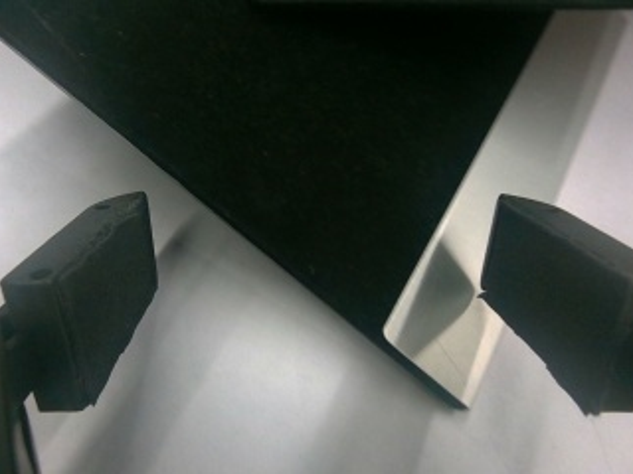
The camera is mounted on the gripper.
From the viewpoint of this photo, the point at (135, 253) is 77 mm away.
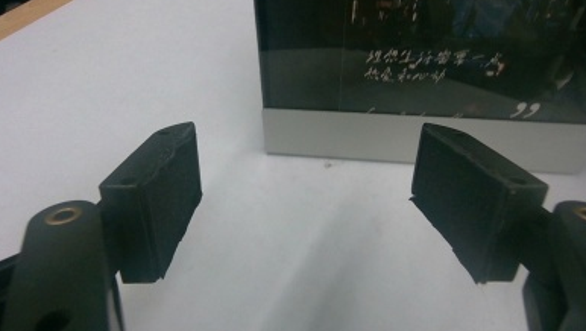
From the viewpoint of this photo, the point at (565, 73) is 138 mm away.
